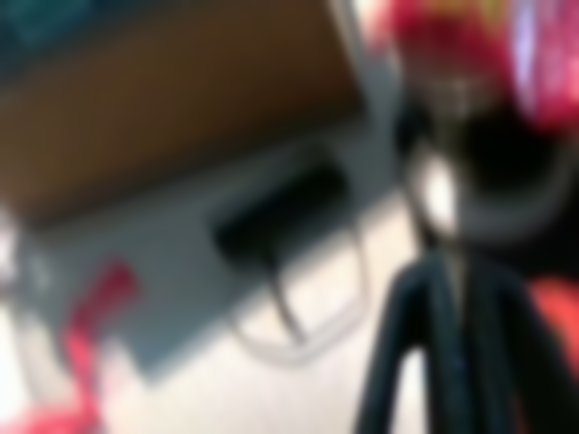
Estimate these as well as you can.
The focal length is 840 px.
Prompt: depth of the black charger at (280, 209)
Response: roughly 55.1 centimetres

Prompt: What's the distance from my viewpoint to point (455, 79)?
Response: roughly 48.7 centimetres

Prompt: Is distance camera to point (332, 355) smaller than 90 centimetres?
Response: yes

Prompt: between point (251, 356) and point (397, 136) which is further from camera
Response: point (397, 136)

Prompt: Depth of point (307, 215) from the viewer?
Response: roughly 55.2 centimetres

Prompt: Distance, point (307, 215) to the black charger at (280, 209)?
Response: roughly 1.8 centimetres

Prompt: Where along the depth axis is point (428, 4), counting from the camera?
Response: roughly 47.4 centimetres

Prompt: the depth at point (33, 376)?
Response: roughly 54.5 centimetres

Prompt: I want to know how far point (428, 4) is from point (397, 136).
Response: roughly 11.1 centimetres

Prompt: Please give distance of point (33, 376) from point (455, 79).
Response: roughly 32.2 centimetres

